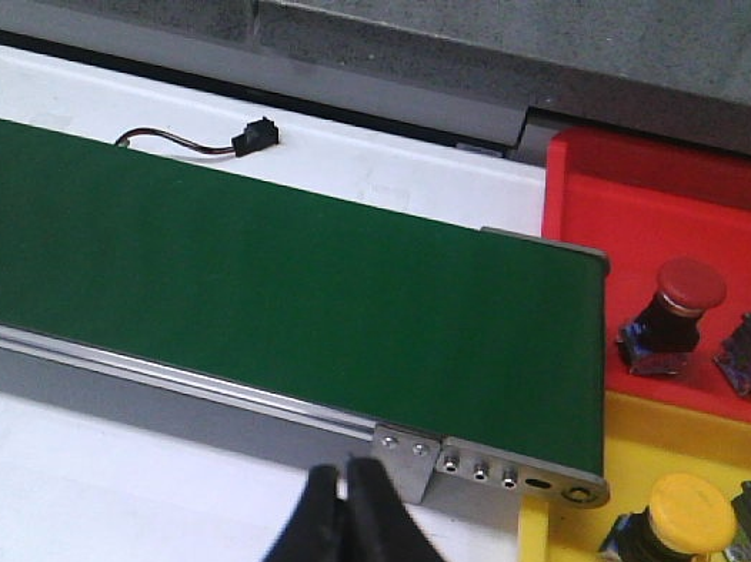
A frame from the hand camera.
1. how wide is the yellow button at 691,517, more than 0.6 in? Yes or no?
Yes
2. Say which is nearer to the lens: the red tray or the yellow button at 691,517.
The yellow button
